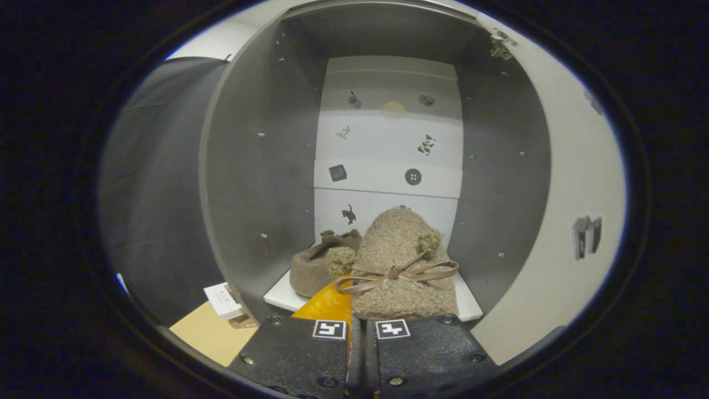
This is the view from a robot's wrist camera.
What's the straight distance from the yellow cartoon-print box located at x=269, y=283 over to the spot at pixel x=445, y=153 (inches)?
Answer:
I can't see the yellow cartoon-print box here.
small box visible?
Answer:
Yes.
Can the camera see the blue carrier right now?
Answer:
No.
